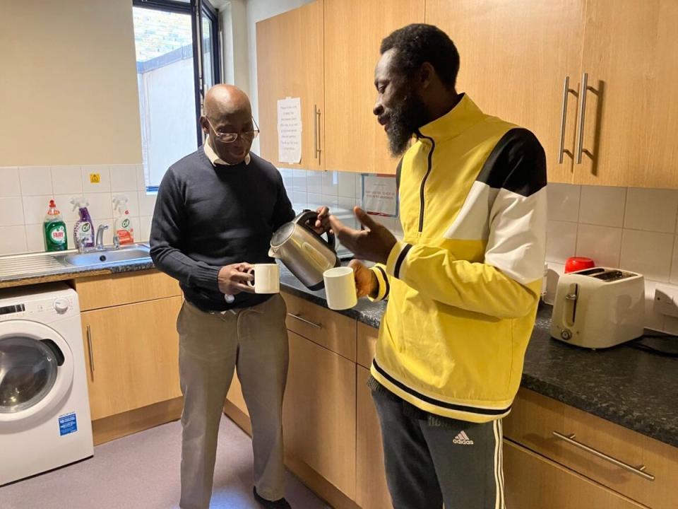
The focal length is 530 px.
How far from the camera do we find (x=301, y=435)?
2.12 m

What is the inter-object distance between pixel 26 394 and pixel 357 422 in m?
1.48

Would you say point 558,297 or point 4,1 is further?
point 4,1

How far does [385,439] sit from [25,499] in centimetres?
164

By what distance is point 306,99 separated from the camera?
2.18 metres

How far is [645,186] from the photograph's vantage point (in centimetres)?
120

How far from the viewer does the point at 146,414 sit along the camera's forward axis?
267 cm

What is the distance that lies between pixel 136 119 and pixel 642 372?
269cm

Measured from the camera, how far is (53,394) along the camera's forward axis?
2.24 metres

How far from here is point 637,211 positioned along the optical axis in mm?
1567

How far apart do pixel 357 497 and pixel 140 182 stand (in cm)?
205

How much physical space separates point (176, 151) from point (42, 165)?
32.0 inches

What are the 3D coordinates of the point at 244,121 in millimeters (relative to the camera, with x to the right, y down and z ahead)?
(-303, -428, 1694)

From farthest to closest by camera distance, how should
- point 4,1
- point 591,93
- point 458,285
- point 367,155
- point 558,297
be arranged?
point 4,1, point 367,155, point 558,297, point 591,93, point 458,285

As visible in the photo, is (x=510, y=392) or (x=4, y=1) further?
(x=4, y=1)

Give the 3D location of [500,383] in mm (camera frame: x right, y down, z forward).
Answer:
(353, 282, 1152)

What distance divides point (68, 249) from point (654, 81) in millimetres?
2701

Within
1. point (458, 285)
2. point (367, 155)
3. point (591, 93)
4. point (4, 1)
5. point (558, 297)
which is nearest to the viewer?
point (458, 285)

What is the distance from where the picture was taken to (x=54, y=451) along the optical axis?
231cm

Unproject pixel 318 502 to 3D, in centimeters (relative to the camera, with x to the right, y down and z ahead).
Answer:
(-8, 99, 209)

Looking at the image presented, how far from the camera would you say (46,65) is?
104 inches

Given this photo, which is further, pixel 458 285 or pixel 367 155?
pixel 367 155

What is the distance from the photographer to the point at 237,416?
2668mm
